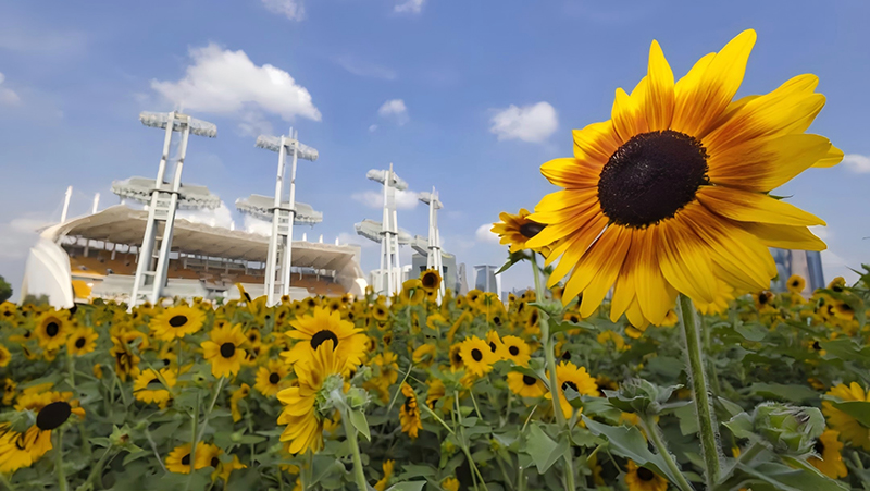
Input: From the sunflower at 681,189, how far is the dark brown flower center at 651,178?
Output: 1.3cm
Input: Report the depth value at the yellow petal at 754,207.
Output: 19.7cm
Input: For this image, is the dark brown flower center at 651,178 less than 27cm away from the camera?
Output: yes
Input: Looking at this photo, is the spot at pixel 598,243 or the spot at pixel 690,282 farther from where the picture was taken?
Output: the spot at pixel 598,243
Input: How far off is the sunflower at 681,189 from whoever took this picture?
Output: 21.2cm
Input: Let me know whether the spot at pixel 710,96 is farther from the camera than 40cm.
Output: no
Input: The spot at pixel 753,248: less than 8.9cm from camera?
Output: no
